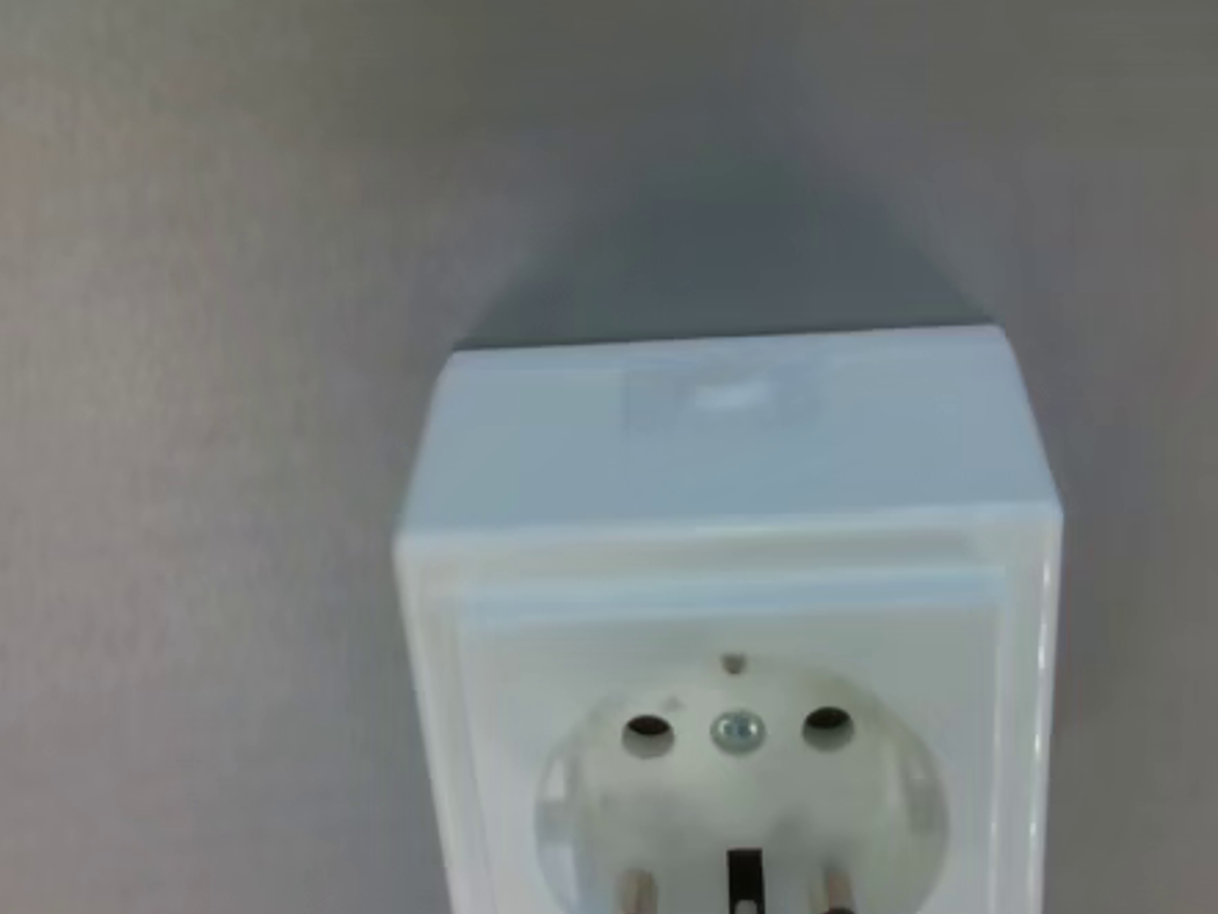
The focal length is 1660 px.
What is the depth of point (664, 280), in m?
0.18
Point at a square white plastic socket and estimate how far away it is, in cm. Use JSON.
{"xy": [730, 584], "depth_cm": 14.8}
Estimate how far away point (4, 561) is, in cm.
20.0
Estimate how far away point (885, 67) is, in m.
0.17
